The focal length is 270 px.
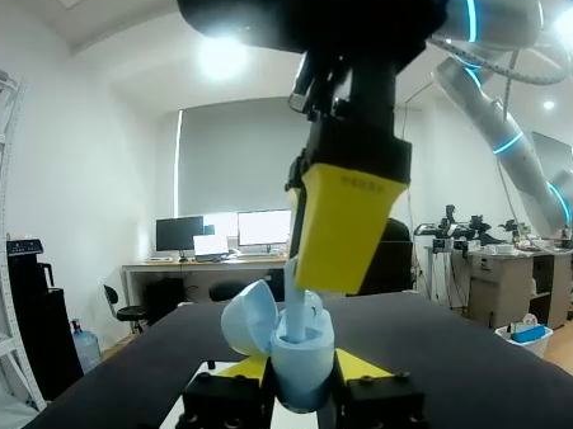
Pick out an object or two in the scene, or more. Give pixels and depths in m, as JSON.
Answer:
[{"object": "light blue earbud", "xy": [297, 316], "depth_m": 0.095}]

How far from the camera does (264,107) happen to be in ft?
9.419

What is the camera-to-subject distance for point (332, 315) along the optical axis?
55.3 centimetres

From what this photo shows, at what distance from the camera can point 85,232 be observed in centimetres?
174.1

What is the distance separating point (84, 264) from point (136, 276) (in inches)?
27.35

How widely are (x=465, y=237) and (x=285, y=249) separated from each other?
1.600 m

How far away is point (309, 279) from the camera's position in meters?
0.078

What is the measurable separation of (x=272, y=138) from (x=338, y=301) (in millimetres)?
2435

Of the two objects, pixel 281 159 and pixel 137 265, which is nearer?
pixel 137 265

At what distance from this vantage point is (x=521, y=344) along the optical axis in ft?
2.908

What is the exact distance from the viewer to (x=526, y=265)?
1.213 meters

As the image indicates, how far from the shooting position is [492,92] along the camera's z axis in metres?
2.071

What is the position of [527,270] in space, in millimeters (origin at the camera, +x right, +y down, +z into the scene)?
(1604, 309, 1208)

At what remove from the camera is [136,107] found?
2431 mm

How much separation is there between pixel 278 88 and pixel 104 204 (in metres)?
2.078

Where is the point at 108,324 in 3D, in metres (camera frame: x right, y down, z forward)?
(-1.600, 0.899, 1.835)

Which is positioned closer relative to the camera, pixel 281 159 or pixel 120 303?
pixel 120 303

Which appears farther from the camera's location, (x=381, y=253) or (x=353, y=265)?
(x=381, y=253)
